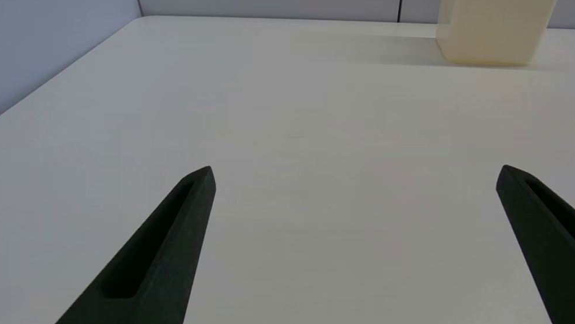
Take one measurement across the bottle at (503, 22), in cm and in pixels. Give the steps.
Real size ≈ 12.4 cm
Opposite edges: (438, 22), (547, 22)
Size in the image = 547 − 438 = 109 px
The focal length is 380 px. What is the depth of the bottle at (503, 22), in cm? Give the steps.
Depth = focal length × real size / size in the image = 380 × 12.4 / 109 = 43.2 cm
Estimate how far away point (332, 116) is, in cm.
36.2
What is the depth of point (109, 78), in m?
0.417
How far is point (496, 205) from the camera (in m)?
0.271
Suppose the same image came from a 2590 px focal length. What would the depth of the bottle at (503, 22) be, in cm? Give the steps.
Depth = focal length × real size / size in the image = 2590 × 12.4 / 109 = 294.6 cm
